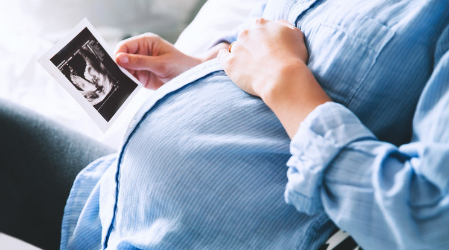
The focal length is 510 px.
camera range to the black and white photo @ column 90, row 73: 669 mm
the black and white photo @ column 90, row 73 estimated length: 120 mm
